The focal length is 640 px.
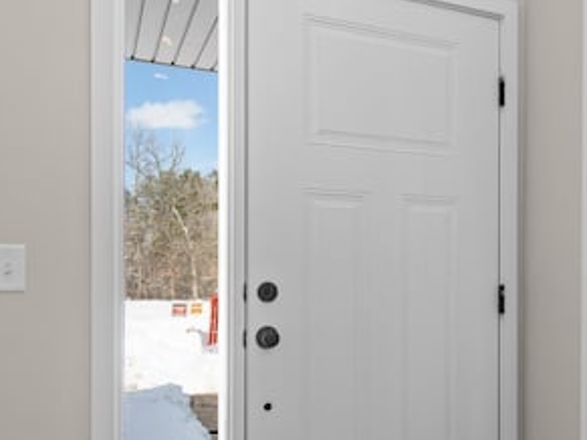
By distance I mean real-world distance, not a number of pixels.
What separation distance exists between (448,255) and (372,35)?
78cm

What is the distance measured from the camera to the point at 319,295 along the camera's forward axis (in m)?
2.08

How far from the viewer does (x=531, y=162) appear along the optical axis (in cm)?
230

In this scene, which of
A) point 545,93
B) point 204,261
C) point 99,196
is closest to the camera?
point 99,196

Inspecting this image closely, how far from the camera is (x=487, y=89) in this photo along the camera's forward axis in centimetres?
232

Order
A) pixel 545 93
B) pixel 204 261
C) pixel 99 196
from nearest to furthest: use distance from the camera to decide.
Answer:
pixel 99 196 → pixel 545 93 → pixel 204 261

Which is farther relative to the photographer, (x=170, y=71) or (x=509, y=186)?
(x=170, y=71)

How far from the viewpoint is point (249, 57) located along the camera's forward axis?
209 centimetres

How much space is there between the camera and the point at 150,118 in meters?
3.53

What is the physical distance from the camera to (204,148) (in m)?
3.49

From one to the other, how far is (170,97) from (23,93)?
175 centimetres

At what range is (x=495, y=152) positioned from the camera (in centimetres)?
231

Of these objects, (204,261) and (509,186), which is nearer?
(509,186)

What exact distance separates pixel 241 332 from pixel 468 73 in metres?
1.21

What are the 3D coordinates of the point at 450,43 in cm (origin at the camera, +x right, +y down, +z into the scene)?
(56, -62, 230)

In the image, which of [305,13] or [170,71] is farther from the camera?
[170,71]

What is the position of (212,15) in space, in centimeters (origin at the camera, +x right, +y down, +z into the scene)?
(-36, -98, 341)

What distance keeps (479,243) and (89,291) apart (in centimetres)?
128

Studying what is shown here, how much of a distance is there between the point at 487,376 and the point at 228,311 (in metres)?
0.96

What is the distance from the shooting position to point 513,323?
7.38 ft

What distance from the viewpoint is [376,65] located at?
2.21 metres

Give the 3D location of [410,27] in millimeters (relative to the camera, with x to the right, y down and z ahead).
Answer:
(412, -653, 2258)

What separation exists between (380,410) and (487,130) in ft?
3.53
